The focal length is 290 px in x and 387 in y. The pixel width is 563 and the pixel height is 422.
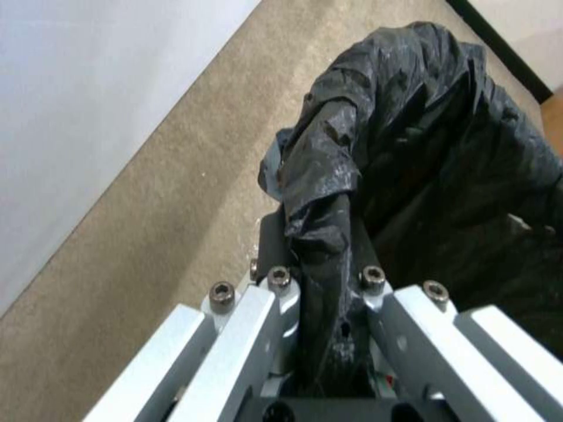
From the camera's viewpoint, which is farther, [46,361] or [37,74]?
[46,361]

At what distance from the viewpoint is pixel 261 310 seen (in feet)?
0.264

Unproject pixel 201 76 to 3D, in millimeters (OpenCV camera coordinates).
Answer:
(-153, -193, 547)

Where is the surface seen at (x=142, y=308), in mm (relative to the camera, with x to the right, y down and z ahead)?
(-186, 98, 379)

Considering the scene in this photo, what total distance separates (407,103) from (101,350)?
38.8 centimetres

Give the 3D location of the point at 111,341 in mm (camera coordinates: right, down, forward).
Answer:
(-212, 123, 354)

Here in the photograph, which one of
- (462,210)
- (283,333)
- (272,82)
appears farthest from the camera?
(272,82)

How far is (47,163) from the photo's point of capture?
26.7 cm

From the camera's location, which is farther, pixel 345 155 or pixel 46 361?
pixel 46 361

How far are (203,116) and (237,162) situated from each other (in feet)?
0.289

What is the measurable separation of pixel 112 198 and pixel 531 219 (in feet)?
1.520

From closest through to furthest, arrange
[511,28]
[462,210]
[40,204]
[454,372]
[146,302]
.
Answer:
[454,372] < [462,210] < [40,204] < [146,302] < [511,28]

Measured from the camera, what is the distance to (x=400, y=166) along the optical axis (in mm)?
173

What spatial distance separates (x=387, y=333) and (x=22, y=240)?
359 millimetres

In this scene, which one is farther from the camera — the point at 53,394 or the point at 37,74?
the point at 53,394

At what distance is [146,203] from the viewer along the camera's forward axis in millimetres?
427

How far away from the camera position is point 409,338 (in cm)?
7.6

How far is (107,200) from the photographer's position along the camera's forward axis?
40.5cm

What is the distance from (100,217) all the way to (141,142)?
104 millimetres

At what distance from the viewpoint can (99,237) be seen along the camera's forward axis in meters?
0.386

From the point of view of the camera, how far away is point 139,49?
31.7 cm

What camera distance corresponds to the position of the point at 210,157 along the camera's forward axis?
1.635ft

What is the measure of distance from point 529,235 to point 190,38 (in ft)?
1.418
